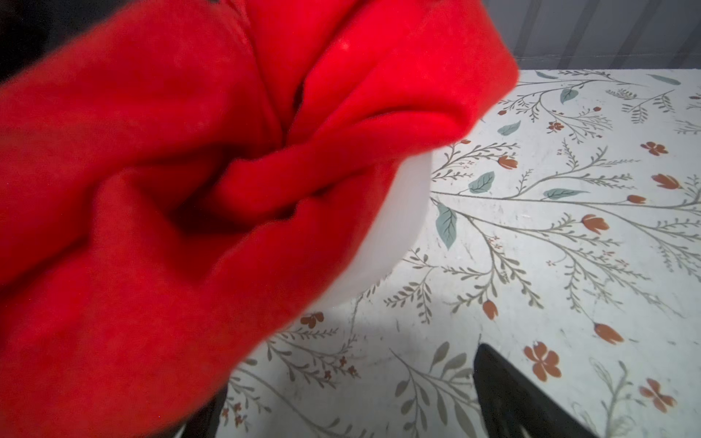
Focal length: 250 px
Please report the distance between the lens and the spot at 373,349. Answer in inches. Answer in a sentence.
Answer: The spot at 373,349 appears at a camera distance of 5.5 inches.
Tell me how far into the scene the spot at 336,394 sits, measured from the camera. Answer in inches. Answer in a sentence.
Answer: Relative to the camera, the spot at 336,394 sits at a depth of 5.1 inches.
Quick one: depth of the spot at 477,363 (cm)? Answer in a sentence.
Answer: The spot at 477,363 is at a depth of 9.2 centimeters.
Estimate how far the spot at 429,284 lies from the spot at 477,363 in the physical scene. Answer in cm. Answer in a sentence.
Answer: The segment joining the spot at 477,363 and the spot at 429,284 has a length of 6.7 centimeters.
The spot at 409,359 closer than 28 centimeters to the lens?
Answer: Yep
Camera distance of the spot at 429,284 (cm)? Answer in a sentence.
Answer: Measured from the camera, the spot at 429,284 is 15.8 centimeters away.
